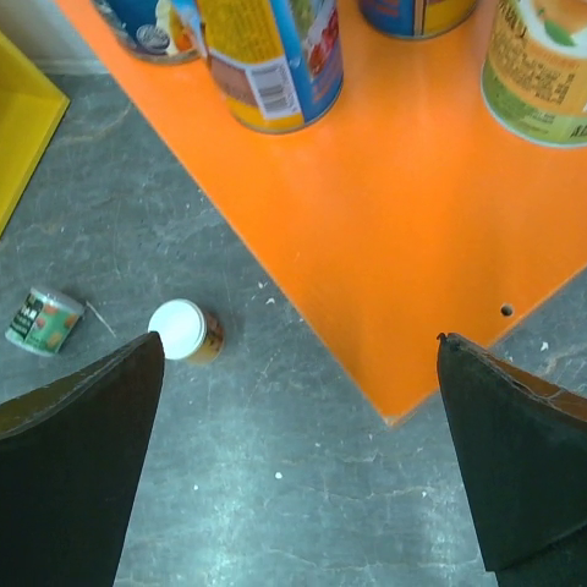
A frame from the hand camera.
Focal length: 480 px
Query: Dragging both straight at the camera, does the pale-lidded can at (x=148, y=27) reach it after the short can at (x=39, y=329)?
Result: no
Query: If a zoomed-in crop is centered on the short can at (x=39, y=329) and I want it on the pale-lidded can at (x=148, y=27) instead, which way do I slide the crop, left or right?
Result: right
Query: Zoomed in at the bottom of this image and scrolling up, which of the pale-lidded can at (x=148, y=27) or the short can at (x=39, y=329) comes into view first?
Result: the short can
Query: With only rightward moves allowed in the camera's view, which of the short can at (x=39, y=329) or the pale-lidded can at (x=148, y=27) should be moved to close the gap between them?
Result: the short can
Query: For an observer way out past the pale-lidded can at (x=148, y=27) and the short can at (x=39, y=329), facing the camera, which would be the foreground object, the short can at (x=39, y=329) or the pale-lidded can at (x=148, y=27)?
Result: the short can
